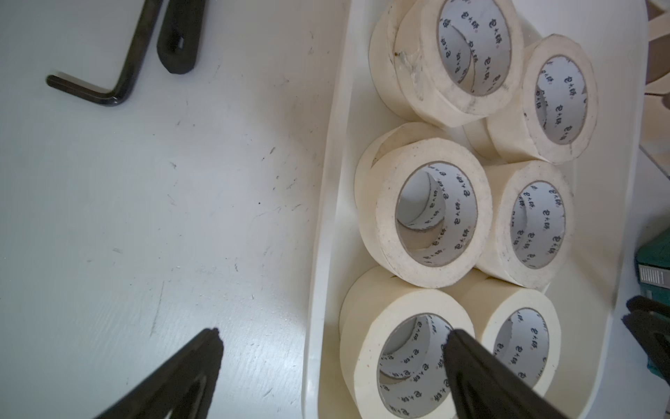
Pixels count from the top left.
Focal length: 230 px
If the robot grabbed the hex key at pixel (112, 98) when it meant to grab the top roll at pixel (529, 133), did it err to the right or left?
Answer: left
If the wrist rolled 180 degrees so the camera is upside down, would the top roll at pixel (529, 133) show up to the left or right of the hex key at pixel (112, 98)?
Answer: left
